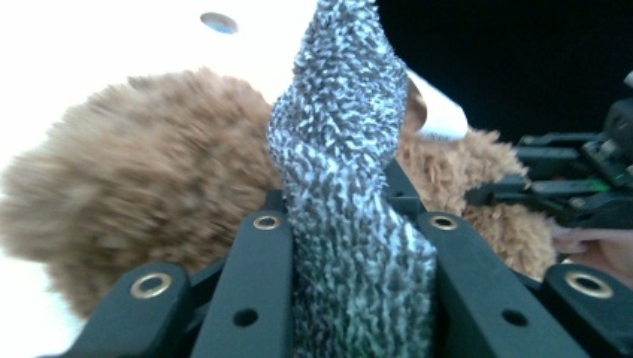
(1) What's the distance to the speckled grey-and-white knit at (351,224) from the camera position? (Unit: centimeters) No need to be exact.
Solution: 7 cm
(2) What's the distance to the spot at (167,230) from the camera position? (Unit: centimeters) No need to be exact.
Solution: 12 cm
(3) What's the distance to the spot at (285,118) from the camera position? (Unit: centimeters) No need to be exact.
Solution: 9 cm
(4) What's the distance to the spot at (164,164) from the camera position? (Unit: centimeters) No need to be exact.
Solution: 12 cm
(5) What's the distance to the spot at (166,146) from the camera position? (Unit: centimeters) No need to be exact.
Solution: 12 cm
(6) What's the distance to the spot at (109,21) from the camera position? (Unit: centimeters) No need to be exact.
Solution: 32 cm
